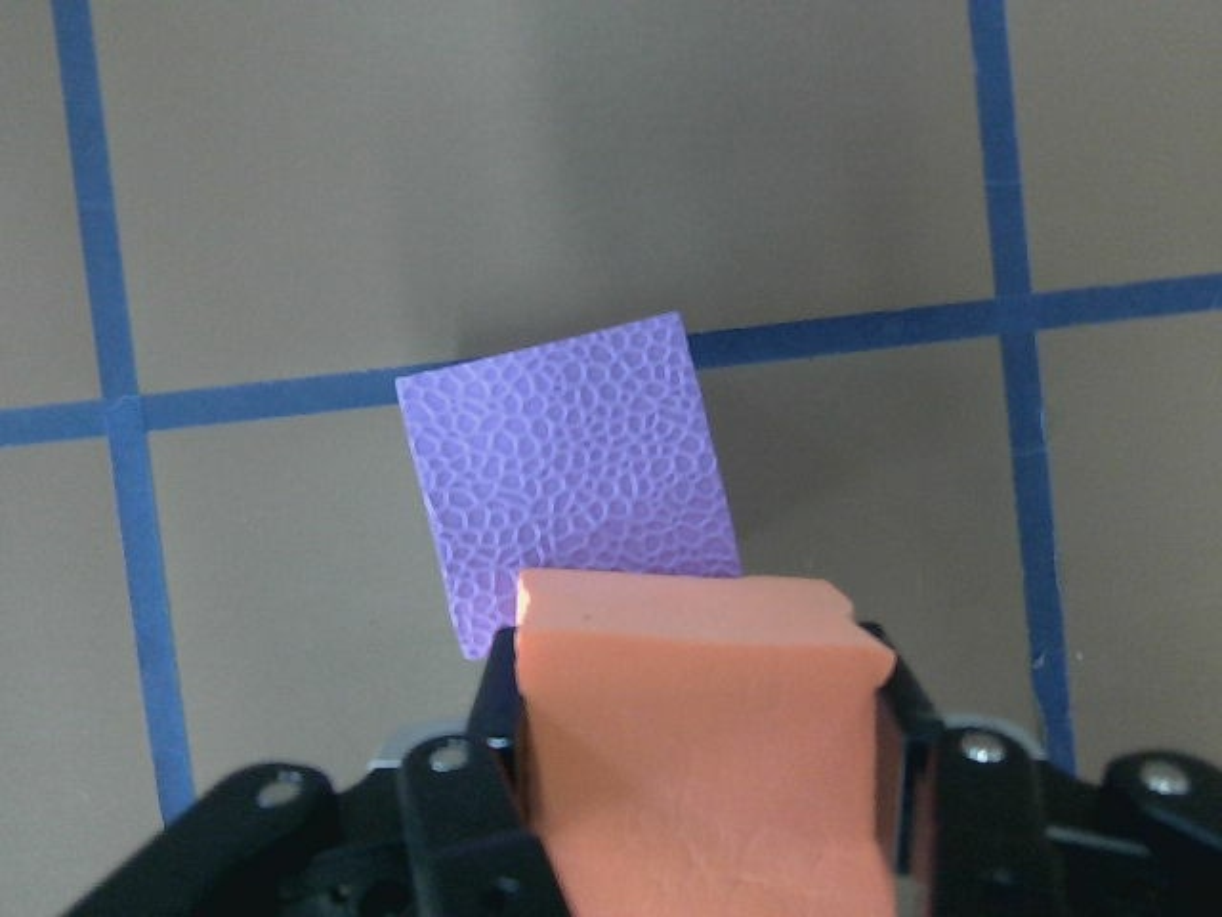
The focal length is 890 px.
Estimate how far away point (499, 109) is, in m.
0.236
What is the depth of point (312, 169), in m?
0.236
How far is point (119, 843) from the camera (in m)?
0.241
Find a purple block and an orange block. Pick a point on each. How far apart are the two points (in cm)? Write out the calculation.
Purple block: at (562, 453), depth: about 18.1 cm
Orange block: at (701, 707), depth: about 12.6 cm
Offset in the image plane: about 4.3 cm
Depth offset = 18.1 - 12.6 = 5.5 cm
Distance = sqrt(offset in the image plane^2 + depth offset^2) = sqrt(4.3^2 + 5.5^2) = 7.0 cm
